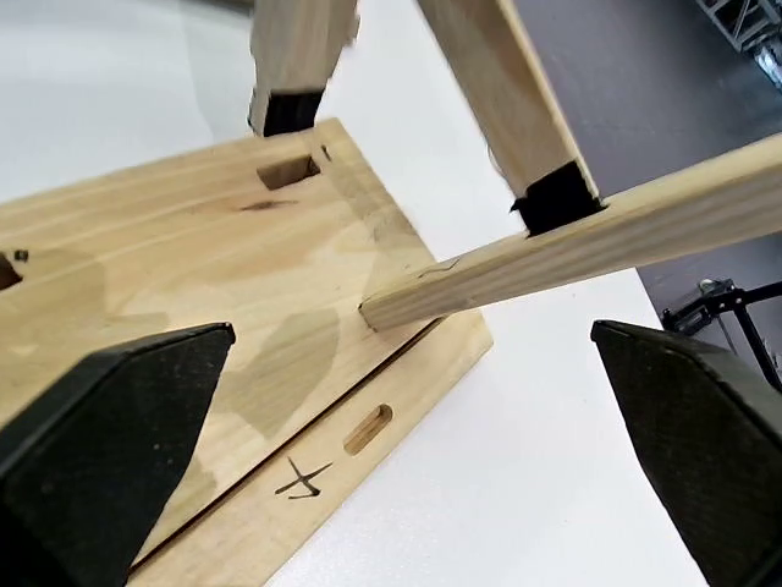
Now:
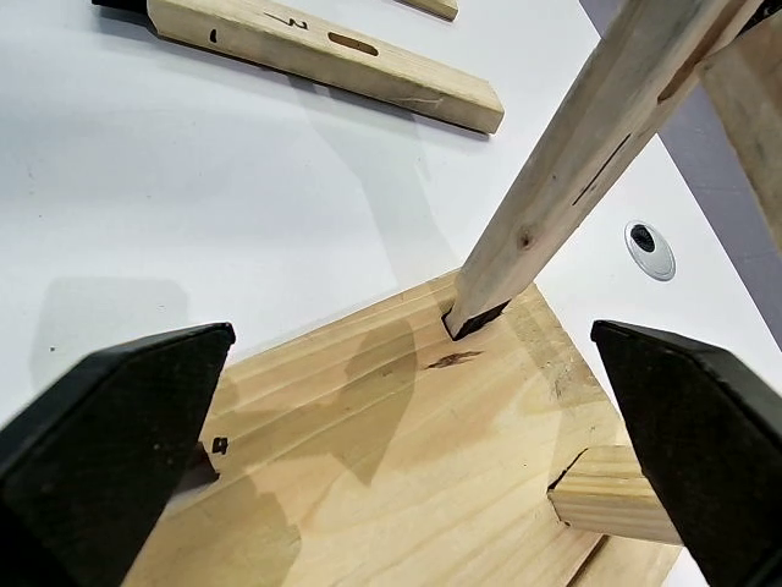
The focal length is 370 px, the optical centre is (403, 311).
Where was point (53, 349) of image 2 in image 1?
out of view
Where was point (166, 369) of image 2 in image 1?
on the gripper
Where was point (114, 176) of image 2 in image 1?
out of view
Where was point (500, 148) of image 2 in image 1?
[366, 58]
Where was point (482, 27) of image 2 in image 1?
out of view
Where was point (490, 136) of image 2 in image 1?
[356, 45]
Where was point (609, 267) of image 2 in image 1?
[468, 176]
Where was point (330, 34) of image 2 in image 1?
out of view
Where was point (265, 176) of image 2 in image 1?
[102, 68]
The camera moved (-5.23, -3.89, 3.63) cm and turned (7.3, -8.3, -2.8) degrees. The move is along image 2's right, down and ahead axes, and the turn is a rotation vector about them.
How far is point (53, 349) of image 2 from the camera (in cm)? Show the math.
In image 1: out of view, so can't triangulate
Depth by eye ≈ 13.7 cm
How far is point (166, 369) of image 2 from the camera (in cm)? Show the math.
In image 1: it moves with the camera, so can't triangulate
Depth by eye ≈ 7.3 cm
